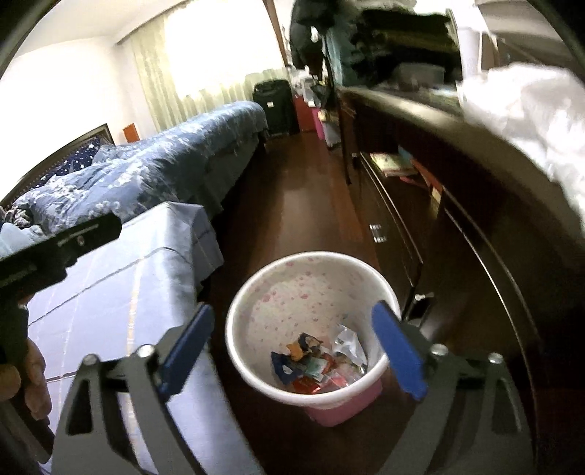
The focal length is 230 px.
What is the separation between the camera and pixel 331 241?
99.8 centimetres

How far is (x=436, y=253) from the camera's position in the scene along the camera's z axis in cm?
29.4

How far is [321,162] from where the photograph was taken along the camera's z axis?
172.3cm

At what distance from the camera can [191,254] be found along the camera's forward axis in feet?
1.151

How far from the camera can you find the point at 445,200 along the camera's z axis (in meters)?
0.244

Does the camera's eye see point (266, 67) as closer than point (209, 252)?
No

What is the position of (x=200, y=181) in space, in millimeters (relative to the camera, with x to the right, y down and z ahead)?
(-369, -243, 813)

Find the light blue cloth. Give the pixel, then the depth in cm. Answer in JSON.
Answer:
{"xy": [121, 274], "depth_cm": 26.3}

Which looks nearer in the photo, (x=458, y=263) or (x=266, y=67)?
(x=458, y=263)

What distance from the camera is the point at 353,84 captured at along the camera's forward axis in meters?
0.684

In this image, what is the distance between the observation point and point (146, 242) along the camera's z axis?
316 mm

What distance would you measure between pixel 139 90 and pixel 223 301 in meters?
3.461

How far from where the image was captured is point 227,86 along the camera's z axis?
2323 mm

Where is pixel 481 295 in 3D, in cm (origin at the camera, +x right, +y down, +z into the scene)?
(20.5, 5.8, 17.6)

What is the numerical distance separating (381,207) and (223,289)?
68.3 cm

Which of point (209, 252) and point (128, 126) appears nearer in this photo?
point (209, 252)

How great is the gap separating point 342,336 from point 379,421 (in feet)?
0.903

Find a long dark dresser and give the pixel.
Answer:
(494, 225)

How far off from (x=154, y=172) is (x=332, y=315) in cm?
61.3
